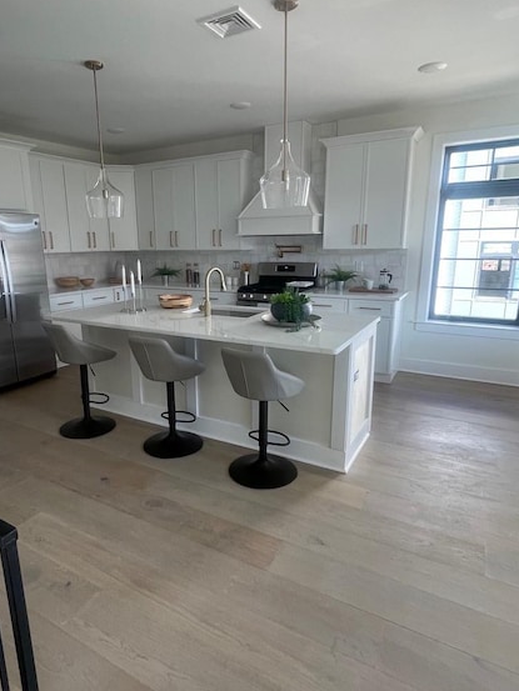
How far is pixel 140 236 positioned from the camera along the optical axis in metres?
6.12

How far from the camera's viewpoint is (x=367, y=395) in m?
3.39

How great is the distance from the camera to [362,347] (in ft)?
9.79

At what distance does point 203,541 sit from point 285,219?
3783mm

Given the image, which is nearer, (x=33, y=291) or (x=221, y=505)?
(x=221, y=505)

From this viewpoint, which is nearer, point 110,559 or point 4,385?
point 110,559

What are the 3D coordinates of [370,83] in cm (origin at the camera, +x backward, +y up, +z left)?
(-372, 223, -92)

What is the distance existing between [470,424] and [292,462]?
5.58 feet

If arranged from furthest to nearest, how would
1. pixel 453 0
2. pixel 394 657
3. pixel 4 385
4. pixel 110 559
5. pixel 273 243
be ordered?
pixel 273 243
pixel 4 385
pixel 453 0
pixel 110 559
pixel 394 657

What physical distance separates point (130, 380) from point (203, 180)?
3048mm

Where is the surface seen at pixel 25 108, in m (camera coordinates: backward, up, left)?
(-3.86, 2.27, 2.24)

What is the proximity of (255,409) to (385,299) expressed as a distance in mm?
2065

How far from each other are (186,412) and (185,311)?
85 cm

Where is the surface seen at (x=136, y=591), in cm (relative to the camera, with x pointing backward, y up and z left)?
(-189, -112, 56)

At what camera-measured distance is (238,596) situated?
190 centimetres

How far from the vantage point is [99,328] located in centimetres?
359

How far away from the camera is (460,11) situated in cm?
258

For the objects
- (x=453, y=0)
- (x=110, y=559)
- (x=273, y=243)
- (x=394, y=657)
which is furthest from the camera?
(x=273, y=243)

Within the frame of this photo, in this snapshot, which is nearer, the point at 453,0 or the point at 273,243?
the point at 453,0

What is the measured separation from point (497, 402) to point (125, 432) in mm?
3395

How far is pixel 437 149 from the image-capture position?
456 centimetres

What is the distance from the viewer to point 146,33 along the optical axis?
2.58 meters

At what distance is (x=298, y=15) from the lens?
2497 millimetres
